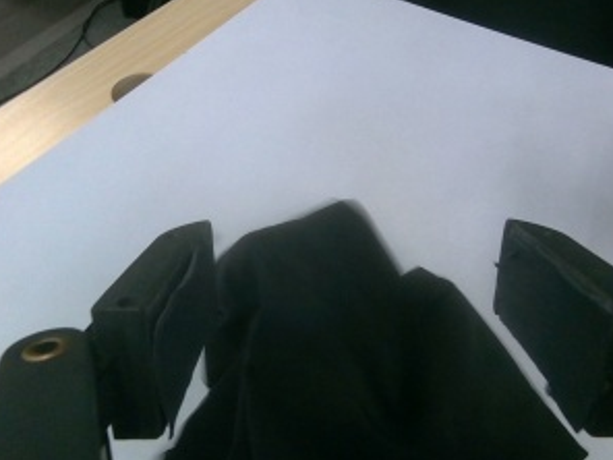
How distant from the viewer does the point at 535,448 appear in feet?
0.75

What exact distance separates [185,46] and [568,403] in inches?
18.09

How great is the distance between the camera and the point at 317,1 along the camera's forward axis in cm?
46.7

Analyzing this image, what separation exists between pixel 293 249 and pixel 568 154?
235mm

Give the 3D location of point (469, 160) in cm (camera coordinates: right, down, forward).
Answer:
(12.5, -5.4, 34.5)

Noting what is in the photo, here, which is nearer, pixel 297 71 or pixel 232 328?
pixel 232 328

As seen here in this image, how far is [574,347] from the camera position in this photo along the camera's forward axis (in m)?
0.07

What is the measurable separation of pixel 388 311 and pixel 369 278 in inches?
0.95

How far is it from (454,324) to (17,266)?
0.27m

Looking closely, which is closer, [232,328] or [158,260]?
[158,260]

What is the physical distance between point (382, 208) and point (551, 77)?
22.8cm

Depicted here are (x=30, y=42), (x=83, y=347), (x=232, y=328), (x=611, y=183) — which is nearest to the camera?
(x=83, y=347)

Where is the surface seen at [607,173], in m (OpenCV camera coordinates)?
(0.233, -0.044, 0.341)

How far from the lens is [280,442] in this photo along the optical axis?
225 mm

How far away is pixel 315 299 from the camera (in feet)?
0.90

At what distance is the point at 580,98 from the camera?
1.276 ft

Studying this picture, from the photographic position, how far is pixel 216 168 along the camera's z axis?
334mm

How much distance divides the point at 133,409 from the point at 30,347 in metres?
0.02

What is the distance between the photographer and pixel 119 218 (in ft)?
1.00

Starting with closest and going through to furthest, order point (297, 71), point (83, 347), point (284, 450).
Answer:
point (83, 347) < point (284, 450) < point (297, 71)

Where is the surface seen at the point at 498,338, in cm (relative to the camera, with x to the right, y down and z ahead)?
(11.3, 6.4, 26.4)

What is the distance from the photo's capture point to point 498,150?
13.85 inches

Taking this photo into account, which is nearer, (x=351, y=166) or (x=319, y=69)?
(x=351, y=166)
